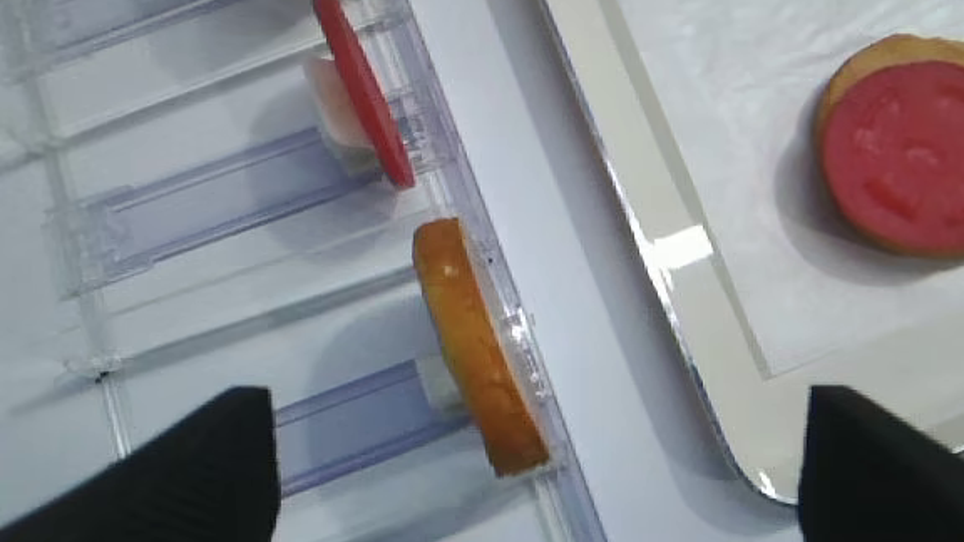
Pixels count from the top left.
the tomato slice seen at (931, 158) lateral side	right
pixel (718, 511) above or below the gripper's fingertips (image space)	below
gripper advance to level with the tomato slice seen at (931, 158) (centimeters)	21.7
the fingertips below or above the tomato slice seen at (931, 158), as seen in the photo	below
